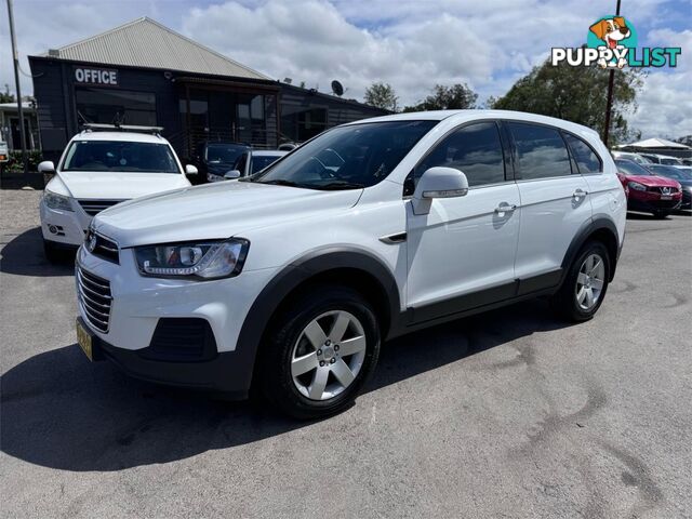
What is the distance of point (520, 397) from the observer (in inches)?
131

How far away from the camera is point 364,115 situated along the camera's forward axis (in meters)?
24.9

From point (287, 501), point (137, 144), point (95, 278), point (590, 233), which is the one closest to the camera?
point (287, 501)

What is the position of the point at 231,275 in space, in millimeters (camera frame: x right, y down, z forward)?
(-560, 77, 2568)

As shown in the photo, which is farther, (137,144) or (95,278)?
(137,144)

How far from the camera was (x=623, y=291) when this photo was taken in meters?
6.05

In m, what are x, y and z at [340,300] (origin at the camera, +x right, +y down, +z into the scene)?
(-0.03, 0.23, 2.91)

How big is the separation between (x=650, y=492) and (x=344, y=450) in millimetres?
1454

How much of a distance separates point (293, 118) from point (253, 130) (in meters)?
2.15

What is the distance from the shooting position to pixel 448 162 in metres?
3.53

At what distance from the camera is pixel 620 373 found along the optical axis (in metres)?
3.74

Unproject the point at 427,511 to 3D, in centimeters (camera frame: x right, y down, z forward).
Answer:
(36, 110, 228)

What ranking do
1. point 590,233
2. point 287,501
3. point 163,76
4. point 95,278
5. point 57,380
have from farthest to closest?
1. point 163,76
2. point 590,233
3. point 57,380
4. point 95,278
5. point 287,501

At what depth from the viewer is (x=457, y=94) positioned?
49875mm

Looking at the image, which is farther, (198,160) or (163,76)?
(163,76)

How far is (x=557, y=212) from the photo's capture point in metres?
4.20

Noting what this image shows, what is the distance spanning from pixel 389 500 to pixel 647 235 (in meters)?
10.6

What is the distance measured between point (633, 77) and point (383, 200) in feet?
120

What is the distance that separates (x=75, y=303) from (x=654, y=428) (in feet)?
16.1

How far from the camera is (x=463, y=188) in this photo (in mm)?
3113

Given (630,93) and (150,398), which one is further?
(630,93)

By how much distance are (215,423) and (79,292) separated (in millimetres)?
1149

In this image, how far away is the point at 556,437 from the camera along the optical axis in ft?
9.45
